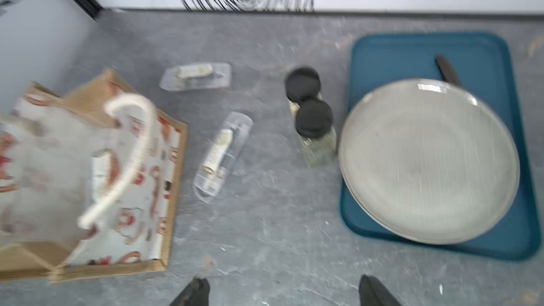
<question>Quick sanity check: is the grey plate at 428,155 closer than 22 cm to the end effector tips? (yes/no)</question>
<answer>no</answer>
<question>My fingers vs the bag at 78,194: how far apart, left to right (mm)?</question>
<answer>301 mm to the left</answer>
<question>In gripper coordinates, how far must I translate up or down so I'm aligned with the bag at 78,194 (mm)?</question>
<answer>112 mm down</answer>
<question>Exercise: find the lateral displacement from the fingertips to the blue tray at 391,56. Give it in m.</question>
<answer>0.172 m to the right</answer>
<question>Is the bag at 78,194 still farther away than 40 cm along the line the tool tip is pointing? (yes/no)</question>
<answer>no</answer>
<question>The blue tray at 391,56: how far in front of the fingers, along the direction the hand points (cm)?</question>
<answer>34.4 cm</answer>
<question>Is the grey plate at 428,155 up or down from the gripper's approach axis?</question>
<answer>down</answer>
